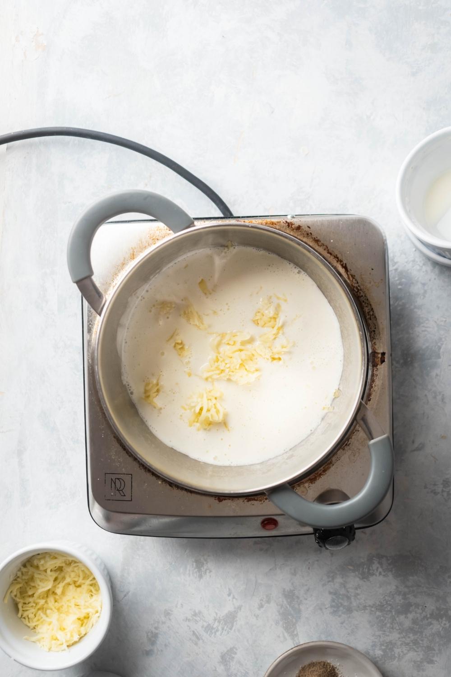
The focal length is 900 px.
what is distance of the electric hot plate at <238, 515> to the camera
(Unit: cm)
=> 68.6 centimetres
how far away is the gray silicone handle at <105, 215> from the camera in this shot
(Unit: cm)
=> 62.6 centimetres
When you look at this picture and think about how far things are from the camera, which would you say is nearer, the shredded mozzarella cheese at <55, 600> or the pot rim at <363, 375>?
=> the pot rim
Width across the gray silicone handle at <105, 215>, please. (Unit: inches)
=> 3.3 inches
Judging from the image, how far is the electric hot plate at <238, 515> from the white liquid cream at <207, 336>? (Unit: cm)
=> 13.9 centimetres
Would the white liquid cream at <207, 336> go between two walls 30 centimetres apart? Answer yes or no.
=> yes
